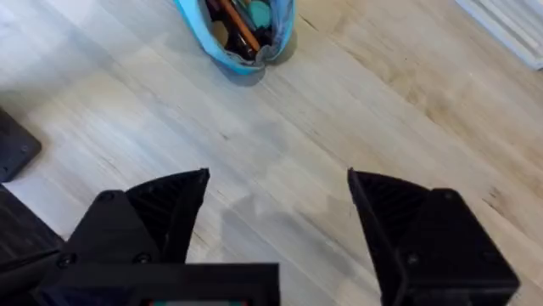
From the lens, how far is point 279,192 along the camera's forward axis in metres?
0.430

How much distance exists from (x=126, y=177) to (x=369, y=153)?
0.339 meters

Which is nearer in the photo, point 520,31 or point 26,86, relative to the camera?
point 26,86

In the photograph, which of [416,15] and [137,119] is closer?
[137,119]

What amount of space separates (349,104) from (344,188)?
12.2 cm

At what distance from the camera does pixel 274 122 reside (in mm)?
443

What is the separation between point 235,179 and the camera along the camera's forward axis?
43.0 cm

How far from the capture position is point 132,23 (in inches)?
17.86

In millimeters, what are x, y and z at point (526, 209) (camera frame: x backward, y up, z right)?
(-441, -87, 357)

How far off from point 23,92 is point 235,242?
36.2 cm

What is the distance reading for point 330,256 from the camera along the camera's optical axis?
0.421m

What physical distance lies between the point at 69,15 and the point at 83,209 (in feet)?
0.920

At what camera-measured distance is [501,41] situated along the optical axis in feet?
1.558

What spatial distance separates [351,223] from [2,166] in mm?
470

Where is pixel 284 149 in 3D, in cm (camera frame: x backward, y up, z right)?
(-43.8, -0.1, 1.3)

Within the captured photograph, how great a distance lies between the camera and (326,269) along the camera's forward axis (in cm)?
41.9

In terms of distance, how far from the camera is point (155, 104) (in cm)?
43.9

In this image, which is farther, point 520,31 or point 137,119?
point 520,31

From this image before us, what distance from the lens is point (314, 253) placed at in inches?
16.56

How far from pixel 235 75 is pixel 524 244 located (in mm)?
473

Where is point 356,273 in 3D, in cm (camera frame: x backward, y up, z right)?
(-42.0, -16.9, 11.0)
